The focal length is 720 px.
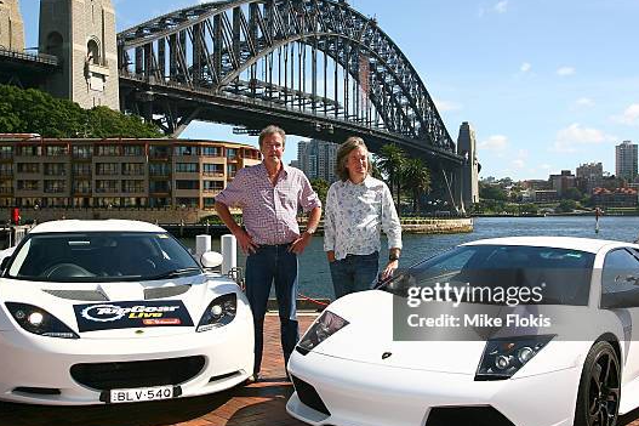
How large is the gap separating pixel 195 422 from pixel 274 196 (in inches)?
70.5

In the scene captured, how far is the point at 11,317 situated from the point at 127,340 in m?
0.74

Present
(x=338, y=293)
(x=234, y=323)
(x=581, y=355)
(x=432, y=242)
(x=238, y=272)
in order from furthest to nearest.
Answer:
(x=432, y=242), (x=238, y=272), (x=338, y=293), (x=234, y=323), (x=581, y=355)

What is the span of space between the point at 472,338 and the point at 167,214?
7207 cm

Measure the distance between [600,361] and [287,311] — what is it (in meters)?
2.37

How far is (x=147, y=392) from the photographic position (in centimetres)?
425

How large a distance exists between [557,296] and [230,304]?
2.14 m

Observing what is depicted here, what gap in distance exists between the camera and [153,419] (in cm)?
453

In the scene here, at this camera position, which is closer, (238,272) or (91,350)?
(91,350)

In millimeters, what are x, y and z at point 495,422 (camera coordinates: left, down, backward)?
(-862, 1029, -3530)

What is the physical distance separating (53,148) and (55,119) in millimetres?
3197

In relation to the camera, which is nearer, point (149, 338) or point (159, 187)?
point (149, 338)

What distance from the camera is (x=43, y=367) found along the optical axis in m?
4.14

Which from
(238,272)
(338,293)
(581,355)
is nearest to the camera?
(581,355)

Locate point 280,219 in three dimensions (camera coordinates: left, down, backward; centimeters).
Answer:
(29, 5, -541)

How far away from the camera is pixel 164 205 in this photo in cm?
7592

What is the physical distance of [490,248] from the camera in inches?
189

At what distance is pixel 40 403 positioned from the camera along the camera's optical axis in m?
4.18

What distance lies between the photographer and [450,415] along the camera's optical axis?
11.6 ft

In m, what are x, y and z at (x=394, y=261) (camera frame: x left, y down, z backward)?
(-0.55, 0.35, -5.28)

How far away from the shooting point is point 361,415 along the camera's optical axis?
373 cm

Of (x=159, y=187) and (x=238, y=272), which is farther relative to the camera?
(x=159, y=187)

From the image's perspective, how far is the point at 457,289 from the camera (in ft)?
14.7
